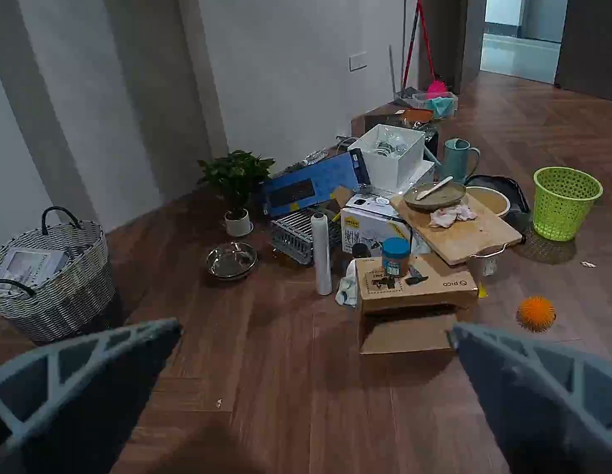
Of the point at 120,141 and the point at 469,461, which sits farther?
the point at 120,141

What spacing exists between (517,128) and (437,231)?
1663 mm

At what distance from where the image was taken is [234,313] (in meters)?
1.394

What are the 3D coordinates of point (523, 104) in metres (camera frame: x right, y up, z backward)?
(1.561, 0.943, -2.733)

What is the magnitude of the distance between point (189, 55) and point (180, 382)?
140.8cm

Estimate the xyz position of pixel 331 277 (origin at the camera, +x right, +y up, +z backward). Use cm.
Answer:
(9.1, -15.2, -149.3)

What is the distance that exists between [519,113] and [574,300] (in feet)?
5.799

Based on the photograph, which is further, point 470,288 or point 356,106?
point 356,106

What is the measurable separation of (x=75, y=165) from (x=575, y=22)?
346.5 centimetres

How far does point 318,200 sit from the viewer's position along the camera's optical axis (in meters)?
1.650

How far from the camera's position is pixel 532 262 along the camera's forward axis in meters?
1.445

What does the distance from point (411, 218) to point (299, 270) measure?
0.489 metres

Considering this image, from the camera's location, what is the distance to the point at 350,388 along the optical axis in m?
1.132

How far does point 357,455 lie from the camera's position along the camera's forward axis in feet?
3.224

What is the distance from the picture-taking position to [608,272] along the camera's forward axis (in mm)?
1362

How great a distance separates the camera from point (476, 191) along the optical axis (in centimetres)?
147.4

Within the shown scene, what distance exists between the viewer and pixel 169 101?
181.5cm

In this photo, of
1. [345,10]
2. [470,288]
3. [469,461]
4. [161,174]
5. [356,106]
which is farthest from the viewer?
[356,106]

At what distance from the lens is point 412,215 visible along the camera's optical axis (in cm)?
127.6

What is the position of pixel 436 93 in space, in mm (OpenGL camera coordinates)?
(917, 1003, -2740)

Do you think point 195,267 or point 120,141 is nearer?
point 195,267

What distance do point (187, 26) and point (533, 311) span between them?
1.747 meters

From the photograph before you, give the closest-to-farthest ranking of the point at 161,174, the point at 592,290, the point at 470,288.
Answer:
1. the point at 470,288
2. the point at 592,290
3. the point at 161,174
